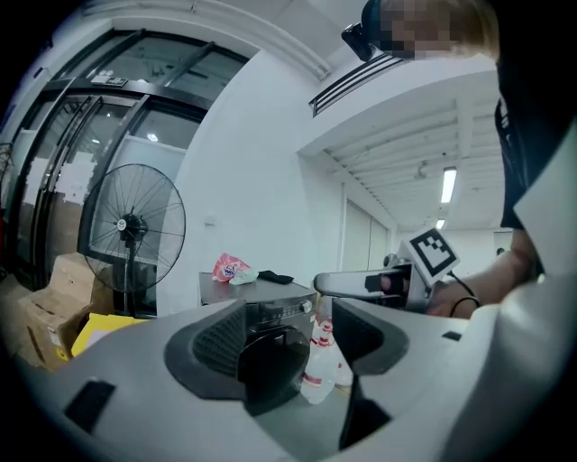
Query: Which is farther out, the surface at (334, 189) or the surface at (217, 194)?
Result: the surface at (334, 189)
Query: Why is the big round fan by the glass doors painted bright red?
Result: It isn't red; the fan is black.
Query: Answer this for the image: the point at (306, 306) closer to the camera than the surface at (270, 107)?
Result: yes
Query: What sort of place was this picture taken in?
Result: It's an indoor room with white walls, a high ceiling and large dark-framed glass doors.
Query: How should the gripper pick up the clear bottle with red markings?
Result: Grip its sides gently, keeping it upright.
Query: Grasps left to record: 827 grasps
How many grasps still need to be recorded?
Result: 827 grasps
